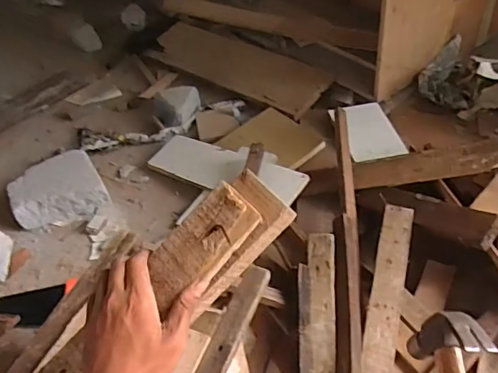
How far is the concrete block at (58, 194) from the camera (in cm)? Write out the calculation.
Edge pixels: (11, 212), (99, 176)
True span: about 22.7 cm
Apparent span = sqrt((99 - 11)^2 + (212 - 176)^2) = 95 px
Focal length: about 480 px
Depth = focal length * true span / apparent span = 480 * 22.7 / 95 = 114.7 cm
